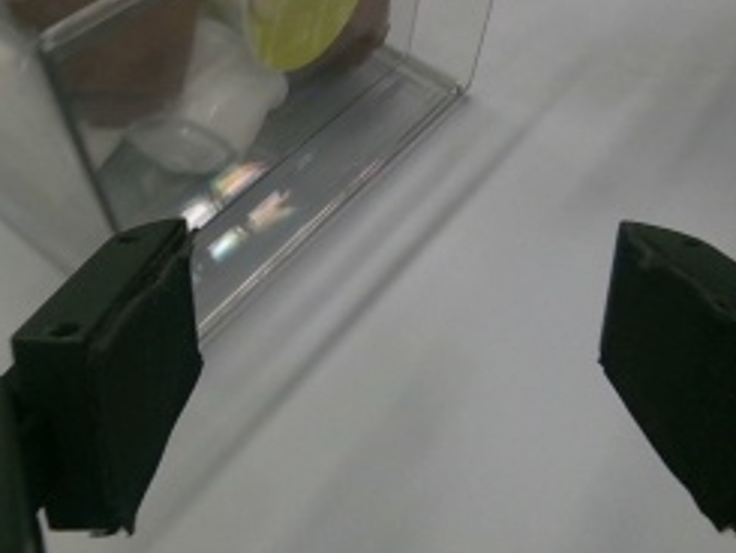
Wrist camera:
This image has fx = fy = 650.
1. Which is closer to where the photo was taken from, pixel (524,274) or pixel (28,347)?
A. pixel (28,347)
B. pixel (524,274)
A
2. From where the camera sits, does pixel (548,13) lie nearer than pixel (512,542)?
A. Yes
B. No
B
3. Can you tell how far pixel (587,52) is from the camera?
A. 11 in
B. 29 in
C. 47 in
D. 18 in
A
4. Where along the depth axis is pixel (241,253), counting from the camera?
A. 18 in
B. 8 in
C. 38 in
B
